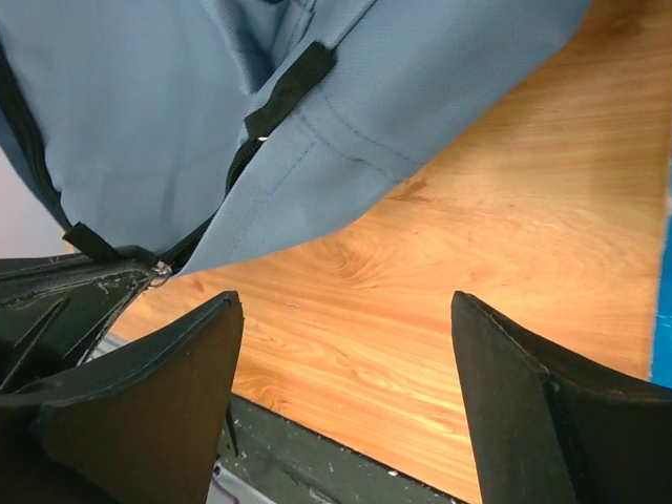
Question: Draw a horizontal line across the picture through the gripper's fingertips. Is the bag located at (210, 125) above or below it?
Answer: above

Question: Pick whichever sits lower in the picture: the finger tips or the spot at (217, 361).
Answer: the spot at (217, 361)

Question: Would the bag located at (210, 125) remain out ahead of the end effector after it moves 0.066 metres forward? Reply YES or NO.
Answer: YES

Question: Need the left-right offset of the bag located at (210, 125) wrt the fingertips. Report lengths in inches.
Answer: left: 2.5

